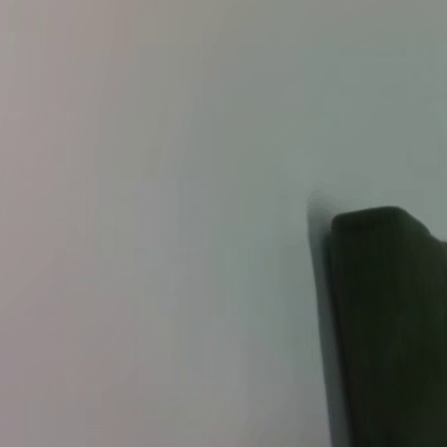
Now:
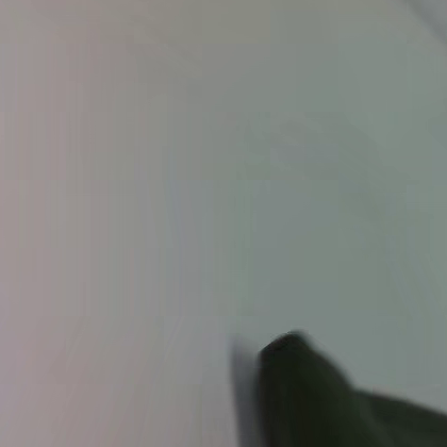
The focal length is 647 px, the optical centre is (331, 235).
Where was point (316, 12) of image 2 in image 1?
out of view
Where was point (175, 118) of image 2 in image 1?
out of view
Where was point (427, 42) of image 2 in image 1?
out of view
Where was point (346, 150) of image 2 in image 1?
out of view
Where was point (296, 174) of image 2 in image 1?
out of view
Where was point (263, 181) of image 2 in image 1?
out of view
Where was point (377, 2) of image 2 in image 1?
out of view
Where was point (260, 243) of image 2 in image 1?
out of view
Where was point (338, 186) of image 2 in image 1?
out of view
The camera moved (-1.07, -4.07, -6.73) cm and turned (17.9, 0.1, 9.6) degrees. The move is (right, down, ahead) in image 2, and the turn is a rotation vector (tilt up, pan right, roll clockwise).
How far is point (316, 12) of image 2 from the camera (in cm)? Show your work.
Same point in image 1: out of view, so can't triangulate
Depth by eye ≈ 60.3 cm
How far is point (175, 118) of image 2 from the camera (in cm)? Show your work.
Same point in image 1: out of view, so can't triangulate
Depth by eye ≈ 32.7 cm
